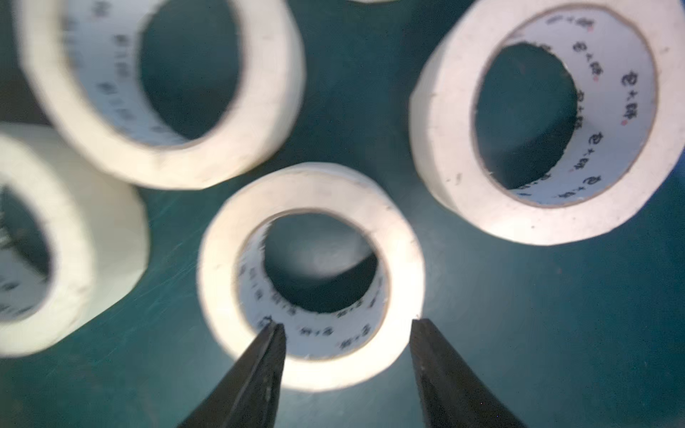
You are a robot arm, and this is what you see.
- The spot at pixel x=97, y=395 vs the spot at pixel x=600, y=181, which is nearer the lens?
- The spot at pixel x=600, y=181 is in front.
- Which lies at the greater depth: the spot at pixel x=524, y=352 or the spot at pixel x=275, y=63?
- Farther: the spot at pixel x=524, y=352
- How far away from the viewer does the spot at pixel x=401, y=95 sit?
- Close to 5.6in.
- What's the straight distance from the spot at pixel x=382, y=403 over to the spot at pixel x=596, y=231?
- About 6.7in.
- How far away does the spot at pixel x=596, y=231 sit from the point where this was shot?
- It's about 4.4in away.
